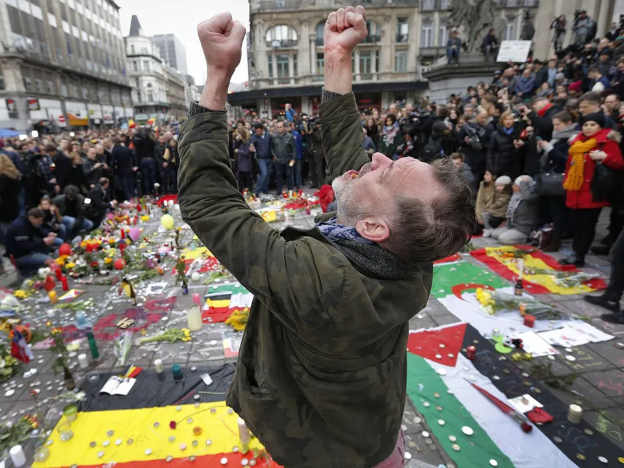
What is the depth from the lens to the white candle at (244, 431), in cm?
302.9
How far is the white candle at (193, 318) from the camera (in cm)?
473.8
